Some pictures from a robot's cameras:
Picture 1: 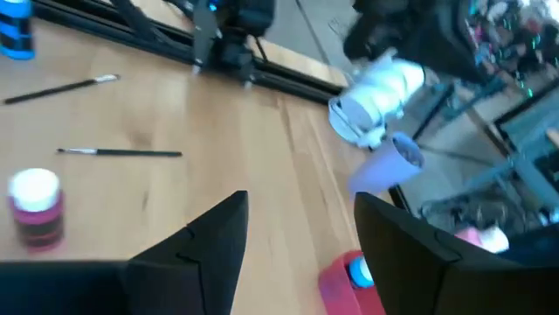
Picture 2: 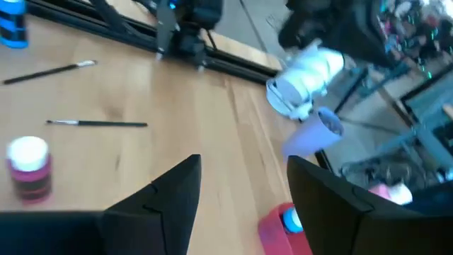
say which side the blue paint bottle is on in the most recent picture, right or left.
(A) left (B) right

(A) left

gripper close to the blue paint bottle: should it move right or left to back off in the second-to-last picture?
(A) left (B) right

(B) right

